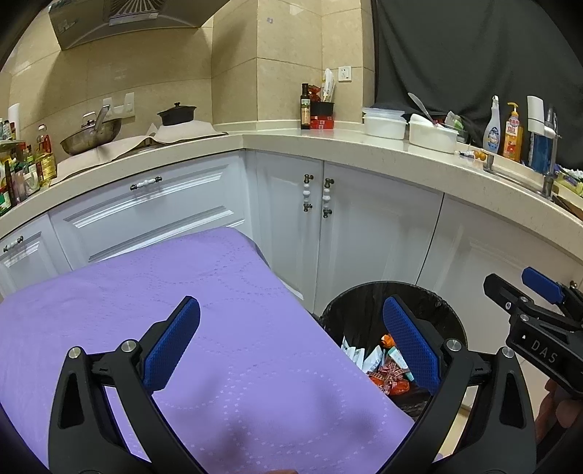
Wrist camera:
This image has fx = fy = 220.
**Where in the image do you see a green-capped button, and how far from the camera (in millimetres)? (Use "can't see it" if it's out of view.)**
can't see it

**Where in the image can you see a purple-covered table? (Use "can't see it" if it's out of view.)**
(146,292)

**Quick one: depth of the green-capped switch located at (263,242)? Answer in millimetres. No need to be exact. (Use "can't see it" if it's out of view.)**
can't see it

